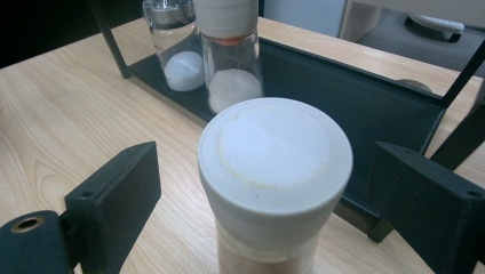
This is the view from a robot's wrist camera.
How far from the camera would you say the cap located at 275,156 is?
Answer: 3.9 in
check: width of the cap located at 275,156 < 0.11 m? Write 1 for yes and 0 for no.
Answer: 1
